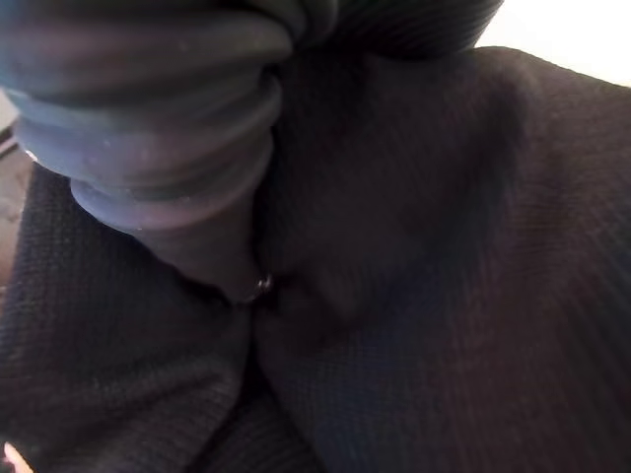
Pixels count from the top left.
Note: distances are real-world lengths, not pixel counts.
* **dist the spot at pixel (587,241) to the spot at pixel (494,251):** 1.9 cm
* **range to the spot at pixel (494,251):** 6.7 cm
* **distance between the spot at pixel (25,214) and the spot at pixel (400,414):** 8.5 cm
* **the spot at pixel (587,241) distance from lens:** 6.5 cm
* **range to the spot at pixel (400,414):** 6.4 cm
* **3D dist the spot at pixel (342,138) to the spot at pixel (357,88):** 1.1 cm
